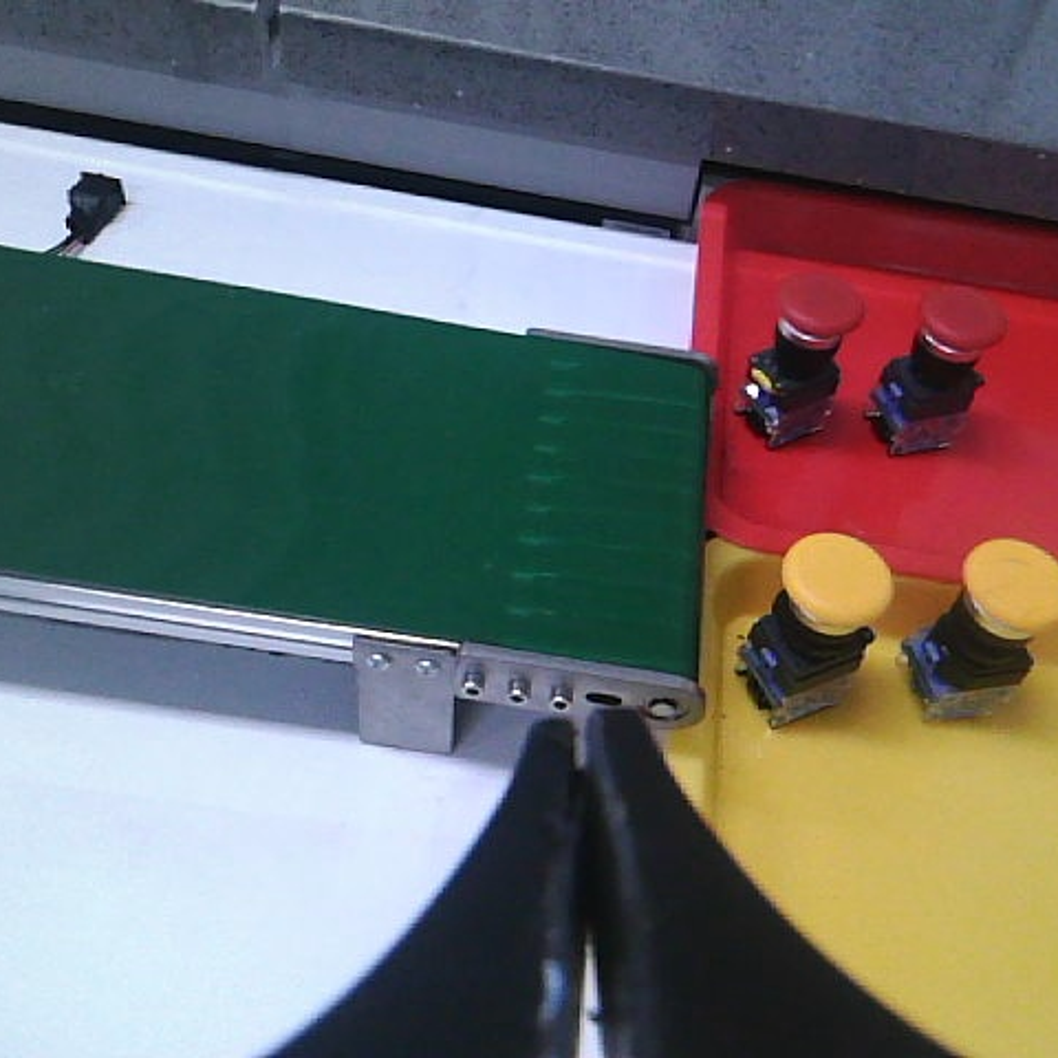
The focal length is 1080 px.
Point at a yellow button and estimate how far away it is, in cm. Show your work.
Location: (838, 585)
Endpoints: (783, 584), (891, 584)
Size in pixels = 891 - 783 = 108 px
Real size: about 3.6 cm
Distance from the camera = focal length * real size / size in pixels = 1080 * 3.6 / 108 = 36.0 cm
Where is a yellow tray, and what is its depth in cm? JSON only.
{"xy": [1054, 876], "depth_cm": 38.3}
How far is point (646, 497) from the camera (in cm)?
38.9
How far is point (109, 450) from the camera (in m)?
0.374
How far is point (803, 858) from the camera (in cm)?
37.7
